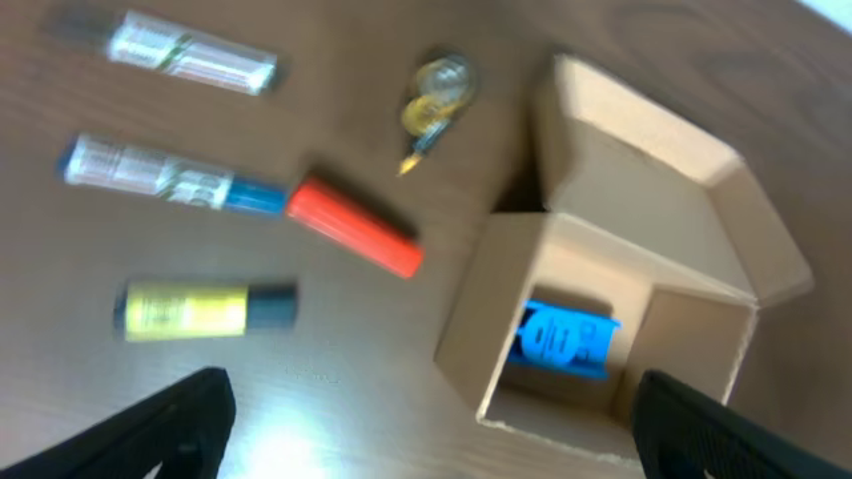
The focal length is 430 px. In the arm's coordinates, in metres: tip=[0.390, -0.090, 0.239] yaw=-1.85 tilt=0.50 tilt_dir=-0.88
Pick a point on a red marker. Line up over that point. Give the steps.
Red marker: at (354, 228)
Going straight down, the gripper lands at: (332, 266)
Error right in the image ~ 0.013 m
Error up in the image ~ 0.031 m
Image right, in the arm's axes = (cos(yaw), sin(yaw)) = (cos(-1.85), sin(-1.85)) = (-0.276, -0.961)
Image up, in the arm's axes = (-sin(yaw), cos(yaw)) = (0.961, -0.276)
Move = error right * image right + error up * image up = 0.013 * (-0.276, -0.961) + 0.031 * (0.961, -0.276) = (0.026, -0.021) m
Target = tip + move = (0.390, -0.090) + (0.026, -0.021) = (0.416, -0.111) m
Length of the move = sqrt(0.026**2 + (-0.021)**2) = 0.033 m
Lined up before moving (within 0.02 m)? 0.033 >= 0.02, so no
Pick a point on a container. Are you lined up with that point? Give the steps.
Container: at (474, 326)
Going straight down, the gripper lands at: (332, 266)
Error right in the image ~ 0.097 m
Error up in the image ~ -0.041 m
Image right, in the arm's axes = (cos(yaw), sin(yaw)) = (cos(-1.85), sin(-1.85)) = (-0.276, -0.961)
Image up, in the arm's axes = (-sin(yaw), cos(yaw)) = (0.961, -0.276)
Move = error right * image right + error up * image up = 0.097 * (-0.276, -0.961) + (-0.041) * (0.961, -0.276) = (-0.066, -0.082) m
Target = tip + move = (0.390, -0.090) + (-0.066, -0.082) = (0.324, -0.172) m
Length of the move = sqrt((-0.066)**2 + (-0.082)**2) = 0.105 m
Lined up (within 0.02 m)? 0.105 >= 0.02, so no
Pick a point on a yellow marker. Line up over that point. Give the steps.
Yellow marker: at (200, 309)
Going straight down, the gripper lands at: (332, 266)
Error right in the image ~ -0.090 m
Error up in the image ~ -0.026 m
Image right, in the arm's axes = (cos(yaw), sin(yaw)) = (cos(-1.85), sin(-1.85)) = (-0.276, -0.961)
Image up, in the arm's axes = (-sin(yaw), cos(yaw)) = (0.961, -0.276)
Move = error right * image right + error up * image up = -0.090 * (-0.276, -0.961) + (-0.026) * (0.961, -0.276) = (0.000, 0.094) m
Target = tip + move = (0.390, -0.090) + (0.000, 0.094) = (0.390, 0.004) m
Length of the move = sqrt(0.000**2 + 0.094**2) = 0.094 m
Lined up before moving (within 0.02 m)? 0.094 >= 0.02, so no
